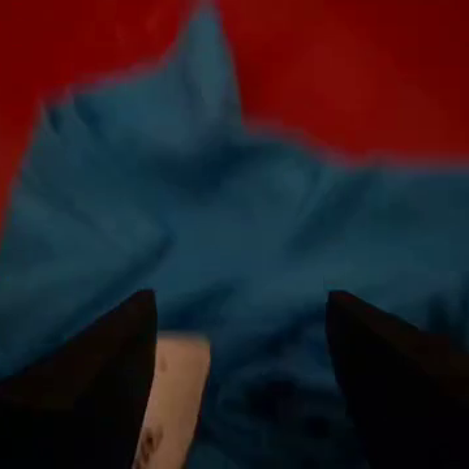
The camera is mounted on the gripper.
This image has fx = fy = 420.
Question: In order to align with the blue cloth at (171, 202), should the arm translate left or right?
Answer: Left

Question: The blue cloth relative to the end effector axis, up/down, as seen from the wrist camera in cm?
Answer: 1.0 cm up

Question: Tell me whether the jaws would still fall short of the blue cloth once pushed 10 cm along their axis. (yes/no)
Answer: No

